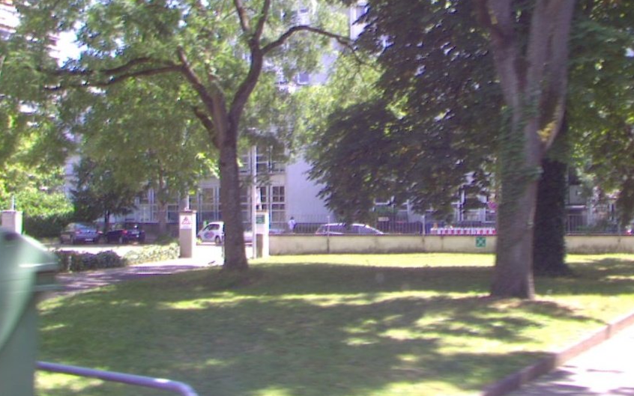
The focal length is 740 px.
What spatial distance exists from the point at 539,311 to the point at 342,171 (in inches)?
421

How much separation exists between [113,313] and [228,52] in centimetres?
658

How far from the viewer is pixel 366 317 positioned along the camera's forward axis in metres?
9.54

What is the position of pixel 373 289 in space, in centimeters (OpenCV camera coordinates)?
(110, 168, 1402)

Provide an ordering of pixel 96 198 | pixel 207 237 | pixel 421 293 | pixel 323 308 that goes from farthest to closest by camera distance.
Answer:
pixel 96 198
pixel 207 237
pixel 421 293
pixel 323 308

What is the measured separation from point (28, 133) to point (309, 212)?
141ft

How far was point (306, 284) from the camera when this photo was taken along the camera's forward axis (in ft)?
49.1

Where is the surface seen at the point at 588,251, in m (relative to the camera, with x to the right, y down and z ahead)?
(10.70, 2.01, 28.39)

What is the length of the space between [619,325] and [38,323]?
8.13 metres

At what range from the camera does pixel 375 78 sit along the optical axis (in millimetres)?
23660

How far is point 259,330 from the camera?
879cm

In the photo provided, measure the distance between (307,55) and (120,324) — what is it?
51.0 feet

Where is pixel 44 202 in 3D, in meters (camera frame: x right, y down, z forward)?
(-21.81, 0.39, 60.44)

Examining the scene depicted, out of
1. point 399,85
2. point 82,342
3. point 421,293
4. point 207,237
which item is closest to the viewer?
point 82,342

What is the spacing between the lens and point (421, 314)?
9.78 meters

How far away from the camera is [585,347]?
27.7 ft

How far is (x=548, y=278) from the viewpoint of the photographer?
16.7 metres

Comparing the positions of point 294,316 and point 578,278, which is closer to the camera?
point 294,316

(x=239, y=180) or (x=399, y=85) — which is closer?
(x=239, y=180)

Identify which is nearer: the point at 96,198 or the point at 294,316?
the point at 294,316

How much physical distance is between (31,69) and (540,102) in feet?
32.6

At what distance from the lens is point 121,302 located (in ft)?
40.3

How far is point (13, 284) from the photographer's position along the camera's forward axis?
3.86 meters
